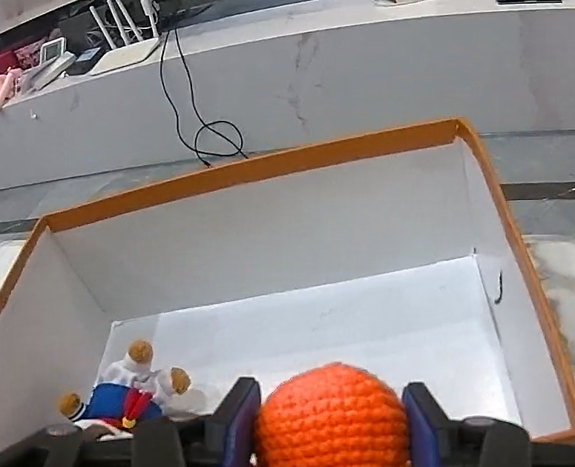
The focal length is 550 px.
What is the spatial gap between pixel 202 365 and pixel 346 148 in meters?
0.176

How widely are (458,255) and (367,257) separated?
0.063 metres

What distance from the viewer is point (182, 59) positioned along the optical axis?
1.396 metres

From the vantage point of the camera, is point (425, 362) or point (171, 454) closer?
point (171, 454)

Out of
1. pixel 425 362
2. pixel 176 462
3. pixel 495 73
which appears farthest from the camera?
pixel 495 73

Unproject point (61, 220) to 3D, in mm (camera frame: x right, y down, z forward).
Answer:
(-160, -10, 367)

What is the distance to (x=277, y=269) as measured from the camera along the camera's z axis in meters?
0.379

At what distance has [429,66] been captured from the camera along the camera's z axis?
1.225m

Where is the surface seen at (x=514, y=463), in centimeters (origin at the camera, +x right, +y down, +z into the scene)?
(3.5, 3.6, 7.5)

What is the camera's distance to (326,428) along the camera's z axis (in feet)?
0.357

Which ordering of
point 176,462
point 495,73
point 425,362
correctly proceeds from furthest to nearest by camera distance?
point 495,73 → point 425,362 → point 176,462

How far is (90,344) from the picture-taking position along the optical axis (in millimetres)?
387

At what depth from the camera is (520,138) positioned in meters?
1.260

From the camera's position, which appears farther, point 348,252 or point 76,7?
point 76,7

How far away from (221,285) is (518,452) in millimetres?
323

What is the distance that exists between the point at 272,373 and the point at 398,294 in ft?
0.327

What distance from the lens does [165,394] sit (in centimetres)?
32.5

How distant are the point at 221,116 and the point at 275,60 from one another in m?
0.233

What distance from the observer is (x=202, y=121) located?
1486 mm

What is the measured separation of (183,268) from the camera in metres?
0.381

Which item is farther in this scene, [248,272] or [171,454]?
[248,272]

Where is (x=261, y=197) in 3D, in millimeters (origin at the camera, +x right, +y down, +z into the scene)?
(-16, -22, 344)

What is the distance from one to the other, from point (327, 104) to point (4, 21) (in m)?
1.181
